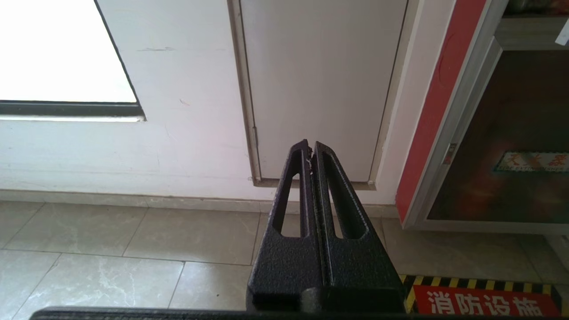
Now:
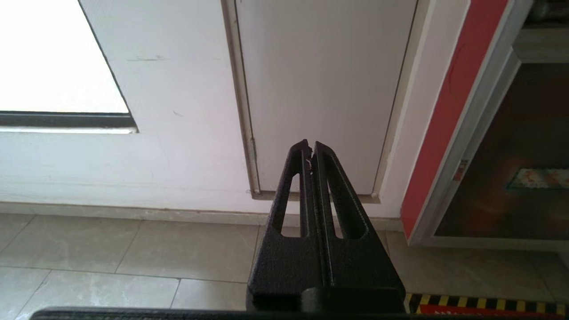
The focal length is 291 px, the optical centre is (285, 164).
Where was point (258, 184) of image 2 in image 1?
[260, 172]
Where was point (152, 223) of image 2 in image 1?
[157, 210]
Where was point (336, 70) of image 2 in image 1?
[334, 60]
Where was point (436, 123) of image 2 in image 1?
[427, 110]
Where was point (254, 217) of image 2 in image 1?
[255, 204]
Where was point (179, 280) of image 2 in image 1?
[184, 262]
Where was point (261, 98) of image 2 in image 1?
[263, 87]
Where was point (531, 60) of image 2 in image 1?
[512, 48]
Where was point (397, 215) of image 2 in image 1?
[392, 202]
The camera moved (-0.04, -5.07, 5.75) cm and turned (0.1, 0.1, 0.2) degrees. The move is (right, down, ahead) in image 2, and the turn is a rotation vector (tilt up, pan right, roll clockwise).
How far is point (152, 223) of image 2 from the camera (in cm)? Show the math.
In image 1: (157, 210)
Lens distortion: small
Corrected for the turn = (157, 210) rotated by (-0.1, -0.1, -0.2) degrees = (157, 211)
Parallax in y = 211 - 223 = -12 px
Pixels from centre = 211 - 164 = 47 px
Depth = (focal length · move down - pixels from centre · move ahead) / parallax = (291 · (-5.07) - 47 · 5.75) / (-12) = (-1475.37 - 270.25) / (-12) = -1745.62 / (-12) = 145.5 cm
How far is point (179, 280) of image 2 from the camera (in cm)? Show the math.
In image 1: (184, 262)
Lens distortion: small
Corrected for the turn = (184, 262) rotated by (-0.1, -0.1, -0.2) degrees = (184, 263)
Parallax in y = 263 - 280 = -17 px
Pixels from centre = 263 - 164 = 99 px
Depth = (focal length · move down - pixels from centre · move ahead) / parallax = (291 · (-5.07) - 99 · 5.75) / (-17) = (-1475.37 - 569.25) / (-17) = -2044.62 / (-17) = 120.3 cm
